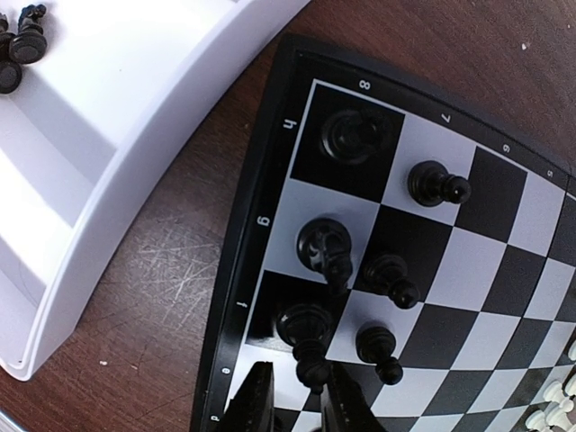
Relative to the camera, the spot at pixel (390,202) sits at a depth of 0.10m.
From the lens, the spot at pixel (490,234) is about 0.10m away.
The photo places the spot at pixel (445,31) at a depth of 0.10m.
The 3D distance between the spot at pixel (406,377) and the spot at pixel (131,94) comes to 0.16m.
